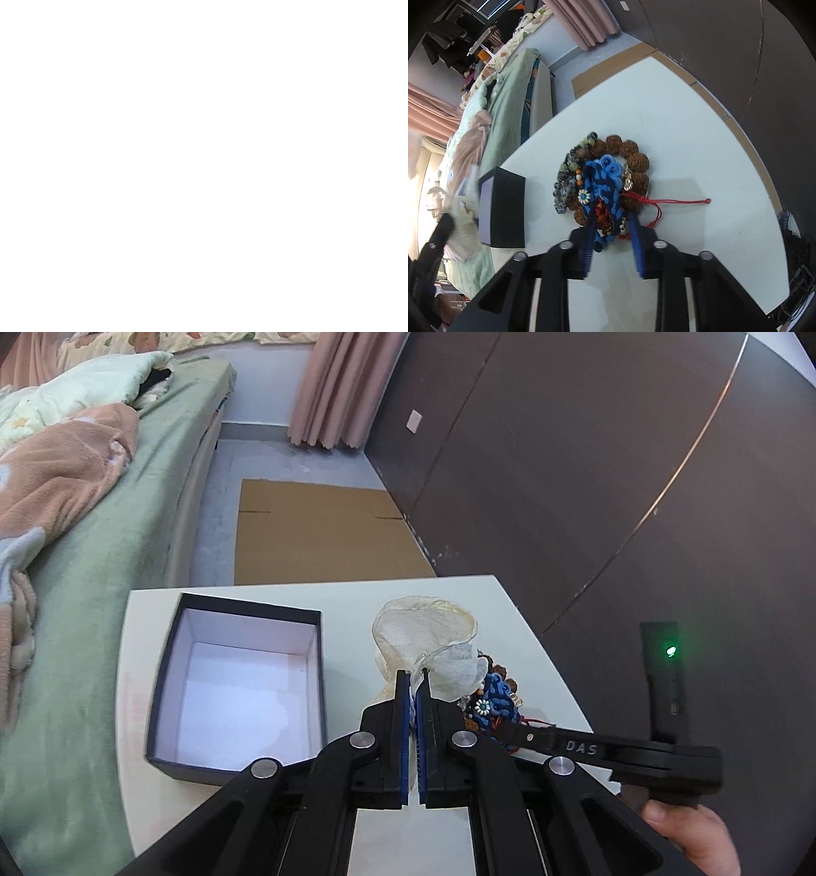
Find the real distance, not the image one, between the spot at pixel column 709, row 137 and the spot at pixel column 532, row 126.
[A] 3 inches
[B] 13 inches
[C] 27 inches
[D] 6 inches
C
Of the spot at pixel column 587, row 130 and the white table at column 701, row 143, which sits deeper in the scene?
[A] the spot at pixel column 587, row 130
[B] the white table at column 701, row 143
A
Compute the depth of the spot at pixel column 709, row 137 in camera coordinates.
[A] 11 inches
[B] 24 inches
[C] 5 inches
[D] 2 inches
C
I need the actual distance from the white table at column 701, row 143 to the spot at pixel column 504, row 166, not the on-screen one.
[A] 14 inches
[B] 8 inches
A
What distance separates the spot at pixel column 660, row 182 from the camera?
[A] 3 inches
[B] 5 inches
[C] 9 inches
B
